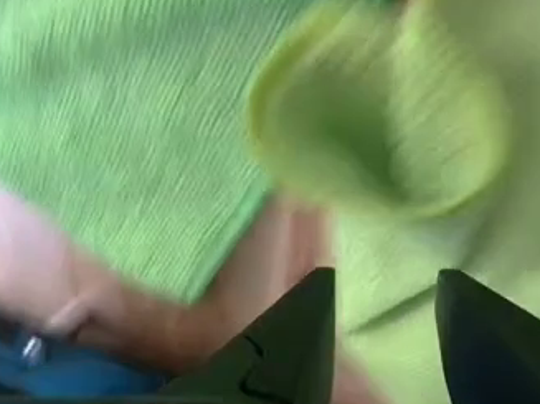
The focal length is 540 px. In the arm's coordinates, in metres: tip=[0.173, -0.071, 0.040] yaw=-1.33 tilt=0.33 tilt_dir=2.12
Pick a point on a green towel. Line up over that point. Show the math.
Green towel: at (56, 27)
Going straight down, the gripper lands at: (441, 184)
Offset right in the image: about -0.133 m
Offset up in the image: about 0.042 m
Image right, in the arm's axes = (cos(yaw), sin(yaw)) = (cos(-1.33), sin(-1.33)) = (0.238, -0.971)
Image up, in the arm's axes = (-sin(yaw), cos(yaw)) = (0.971, 0.238)
Move = offset right * image right + offset up * image up = -0.133 * (0.238, -0.971) + 0.042 * (0.971, 0.238) = (0.009, 0.139) m
New position = tip + move = (0.173, -0.071) + (0.009, 0.139) = (0.182, 0.068) m
Length of the move = sqrt(0.009^2 + 0.139^2) = 0.139 m
Lined up already (within 0.02 m)? 0.139 >= 0.02, so no
